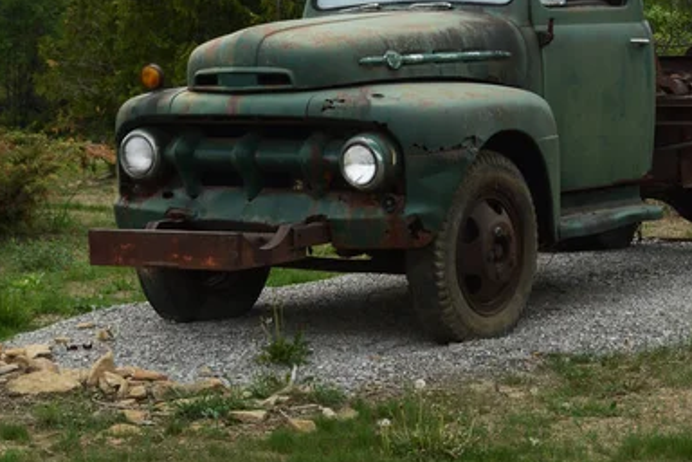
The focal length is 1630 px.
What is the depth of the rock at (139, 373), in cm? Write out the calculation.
Opposite edges: (116, 369), (168, 378)
Real size ≈ 23.7 cm
Size in the image = sqrt((168 - 116)^2 + (378 - 369)^2) = 53 px
Distance = focal length * real size / size in the image = 1630 * 23.7 / 53 = 728.9 cm
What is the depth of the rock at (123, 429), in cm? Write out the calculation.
Opposite edges: (105, 432), (142, 428)
Real size ≈ 14.4 cm
Size in the image = sqrt((142 - 105)^2 + (432 - 428)^2) = 37 px
Distance = focal length * real size / size in the image = 1630 * 14.4 / 37 = 634.4 cm
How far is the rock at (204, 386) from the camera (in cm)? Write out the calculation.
Opposite edges: (180, 389), (227, 383)
Real size ≈ 20.8 cm
Size in the image = sqrt((227 - 180)^2 + (389 - 383)^2) = 47 px
Distance = focal length * real size / size in the image = 1630 * 20.8 / 47 = 721.4 cm
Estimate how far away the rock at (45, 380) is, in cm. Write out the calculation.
Opposite edges: (6, 385), (84, 379)
Real size ≈ 35.3 cm
Size in the image = sqrt((84 - 6)^2 + (385 - 379)^2) = 78 px
Distance = focal length * real size / size in the image = 1630 * 35.3 / 78 = 737.7 cm
